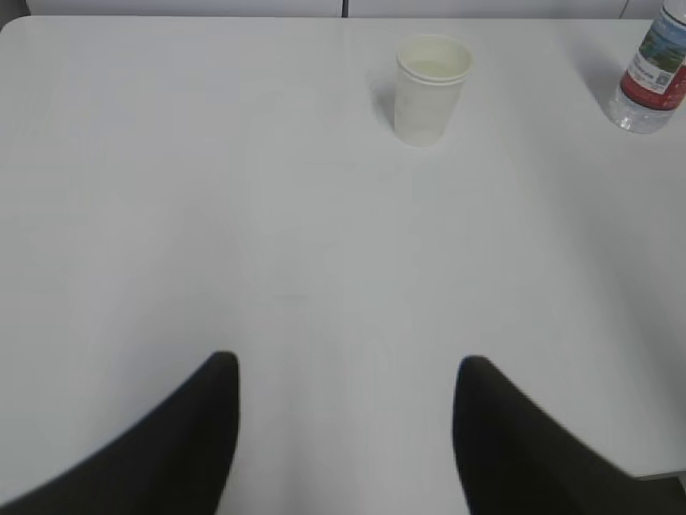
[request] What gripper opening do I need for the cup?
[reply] 6.0 cm
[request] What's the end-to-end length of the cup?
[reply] 10.2 cm
